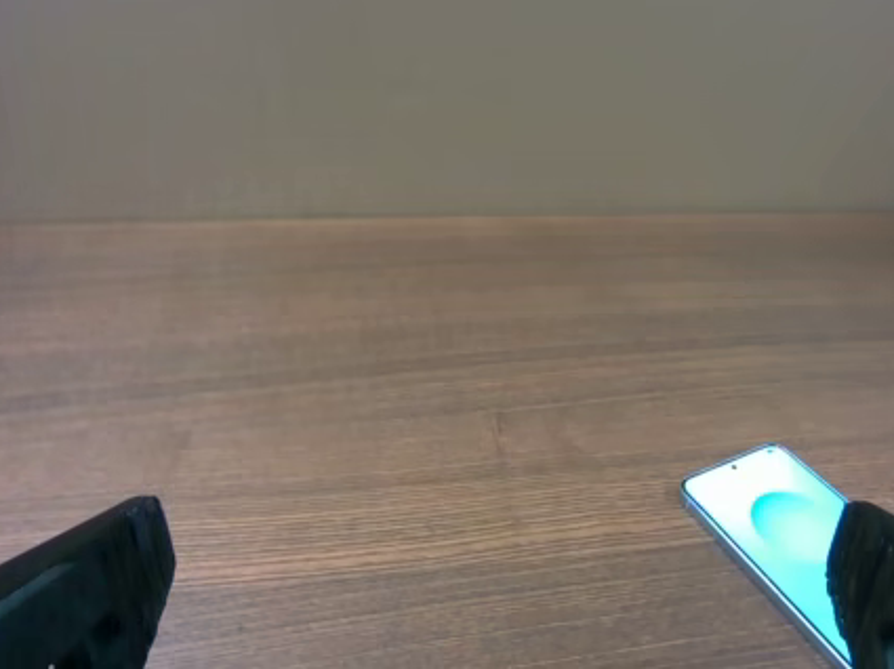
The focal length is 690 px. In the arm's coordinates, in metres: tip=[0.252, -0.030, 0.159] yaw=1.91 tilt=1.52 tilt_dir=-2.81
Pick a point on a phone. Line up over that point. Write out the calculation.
Phone: pixel (766, 503)
Where the gripper would land: below the image
Error right in the image ≈ 0.132 m
Error up in the image ≈ 0.170 m
Image right, in the arm's axes = (cos(yaw), sin(yaw)) = (cos(1.91), sin(1.91)) = (-0.333, 0.943)
Image up, in the arm's axes = (-sin(yaw), cos(yaw)) = (-0.943, -0.333)
Move = error right · image right + error up · image up = 0.132 · (-0.333, 0.943) + 0.170 · (-0.943, -0.333) = (-0.204, 0.068) m
Target = tip + move = (0.252, -0.030) + (-0.204, 0.068) = (0.048, 0.038) m
Length of the move = √((-0.204)² + 0.068²) = 0.215 m
Lined up to begin with (within 0.02 m)? 0.215 ≥ 0.02, so no
